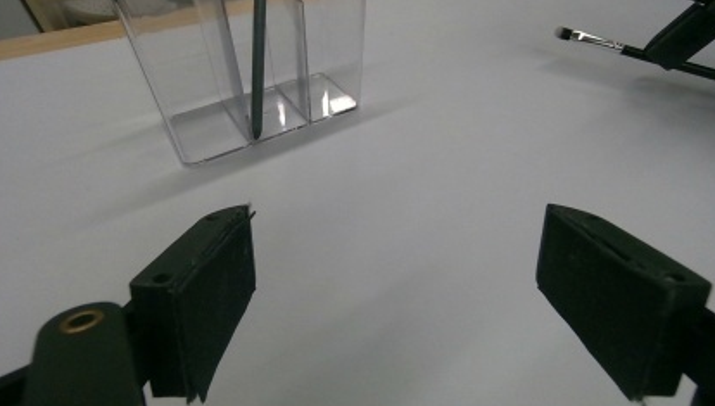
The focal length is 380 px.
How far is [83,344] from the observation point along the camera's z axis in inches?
2.27

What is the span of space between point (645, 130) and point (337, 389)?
278mm

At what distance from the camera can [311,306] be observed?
169 mm

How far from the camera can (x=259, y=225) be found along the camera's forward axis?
0.654ft

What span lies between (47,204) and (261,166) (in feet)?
0.381

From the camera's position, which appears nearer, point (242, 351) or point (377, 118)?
point (242, 351)

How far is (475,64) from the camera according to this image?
0.324 meters

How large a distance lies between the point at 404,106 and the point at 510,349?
0.182 m

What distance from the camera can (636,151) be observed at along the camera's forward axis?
0.252 meters

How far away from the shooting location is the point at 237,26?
0.187 metres

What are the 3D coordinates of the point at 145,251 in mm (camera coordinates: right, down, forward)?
(-105, 24, 186)

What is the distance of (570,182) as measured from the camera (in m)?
0.229

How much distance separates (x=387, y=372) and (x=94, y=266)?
14.6 centimetres

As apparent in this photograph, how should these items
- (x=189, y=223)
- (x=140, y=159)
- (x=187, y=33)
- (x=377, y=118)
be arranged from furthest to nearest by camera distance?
(x=377, y=118) > (x=140, y=159) > (x=189, y=223) > (x=187, y=33)

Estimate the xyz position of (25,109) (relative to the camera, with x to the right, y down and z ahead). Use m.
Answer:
(-0.231, -0.065, 0.260)

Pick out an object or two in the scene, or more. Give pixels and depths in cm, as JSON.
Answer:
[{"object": "holder", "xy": [208, 75], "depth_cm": 19.5}, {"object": "stick", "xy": [258, 66], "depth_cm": 20.7}, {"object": "brush", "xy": [586, 35], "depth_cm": 33.1}]

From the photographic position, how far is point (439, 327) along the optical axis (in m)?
0.165

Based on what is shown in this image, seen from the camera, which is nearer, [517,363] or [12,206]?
[517,363]
